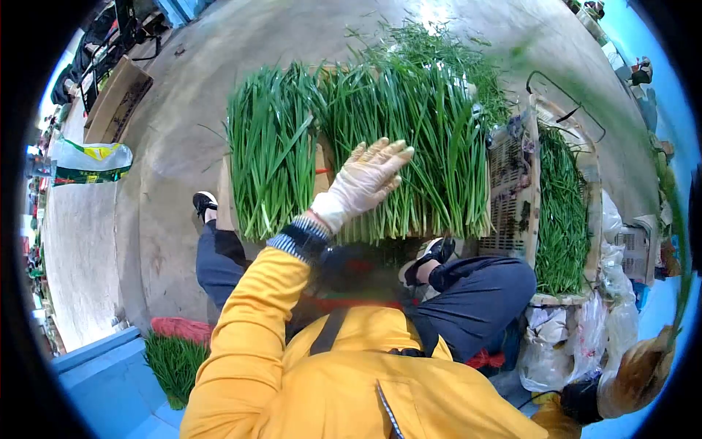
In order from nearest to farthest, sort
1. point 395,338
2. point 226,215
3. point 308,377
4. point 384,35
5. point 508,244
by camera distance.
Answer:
point 308,377 < point 395,338 < point 226,215 < point 508,244 < point 384,35

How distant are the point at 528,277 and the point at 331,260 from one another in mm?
613

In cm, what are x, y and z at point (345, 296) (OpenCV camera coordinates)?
(-7.0, 27.2, 76.7)

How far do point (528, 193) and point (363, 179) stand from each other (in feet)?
1.668

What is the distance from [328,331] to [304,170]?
291mm

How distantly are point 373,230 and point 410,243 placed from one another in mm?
417

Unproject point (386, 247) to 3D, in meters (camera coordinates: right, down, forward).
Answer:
(0.075, 0.100, 0.795)

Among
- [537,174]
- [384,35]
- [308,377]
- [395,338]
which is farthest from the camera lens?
[384,35]

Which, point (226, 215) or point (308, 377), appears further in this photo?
point (226, 215)

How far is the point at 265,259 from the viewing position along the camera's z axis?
0.908 ft

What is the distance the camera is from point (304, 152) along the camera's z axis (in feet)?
1.365

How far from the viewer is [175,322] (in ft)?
2.256

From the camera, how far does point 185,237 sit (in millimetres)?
752

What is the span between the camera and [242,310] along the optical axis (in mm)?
224

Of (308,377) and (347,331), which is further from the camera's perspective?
(347,331)

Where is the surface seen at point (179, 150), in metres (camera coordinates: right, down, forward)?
(-0.902, -0.335, 0.774)

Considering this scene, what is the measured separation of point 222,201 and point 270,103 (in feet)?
0.791

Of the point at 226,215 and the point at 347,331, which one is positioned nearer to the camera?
the point at 347,331

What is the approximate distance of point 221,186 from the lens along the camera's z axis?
0.433 meters

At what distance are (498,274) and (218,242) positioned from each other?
697 millimetres

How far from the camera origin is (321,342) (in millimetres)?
295

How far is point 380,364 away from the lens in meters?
0.202

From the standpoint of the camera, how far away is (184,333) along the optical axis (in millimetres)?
696
